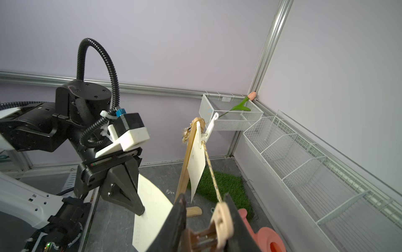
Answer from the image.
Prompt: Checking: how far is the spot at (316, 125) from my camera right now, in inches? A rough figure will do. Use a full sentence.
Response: Along the camera's viewing axis, the spot at (316, 125) is 20 inches out.

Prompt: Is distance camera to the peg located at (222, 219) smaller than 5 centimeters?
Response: No.

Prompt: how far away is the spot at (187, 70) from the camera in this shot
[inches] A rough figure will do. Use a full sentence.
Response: In camera coordinates, the spot at (187, 70) has a depth of 25 inches.

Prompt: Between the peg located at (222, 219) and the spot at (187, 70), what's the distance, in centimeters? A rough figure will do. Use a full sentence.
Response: A straight line from the peg located at (222, 219) to the spot at (187, 70) would be 63 centimeters long.

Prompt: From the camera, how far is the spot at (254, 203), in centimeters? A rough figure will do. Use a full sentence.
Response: From the viewpoint of this photo, the spot at (254, 203) is 70 centimeters away.

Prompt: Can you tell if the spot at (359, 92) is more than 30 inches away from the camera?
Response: No.

